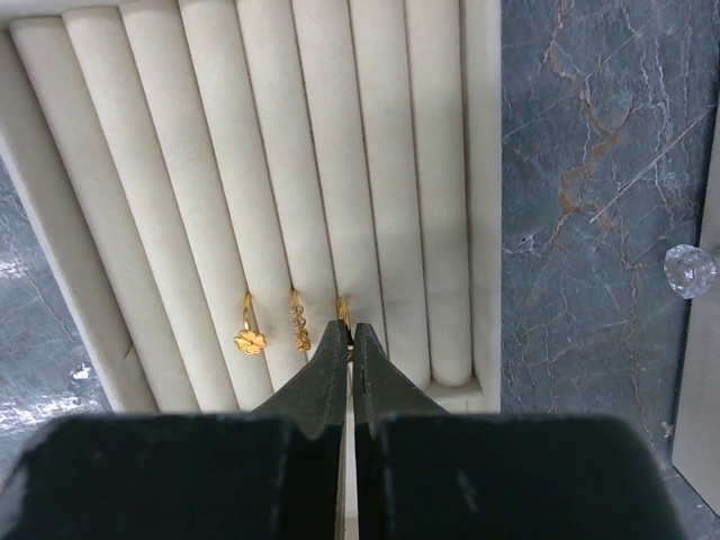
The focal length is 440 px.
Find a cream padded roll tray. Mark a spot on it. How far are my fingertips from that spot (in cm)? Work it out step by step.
Where the fingertips would meet: at (352, 332), depth ≈ 14.9 cm
Cream padded roll tray: at (206, 152), depth ≈ 13.2 cm
Forward = object depth - fingertip depth = 13.2 - 14.9 = -1.7 cm
Right of the fingertips ≈ -4.4 cm
Down from the fingertips ≈ -5.6 cm
Straight-line distance = √(forward² + right² + down²) = √((-1.7)² + (-4.4)² + (-5.6)²) = 7.3 cm
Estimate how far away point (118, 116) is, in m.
0.126
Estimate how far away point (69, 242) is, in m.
0.135
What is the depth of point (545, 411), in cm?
19.9
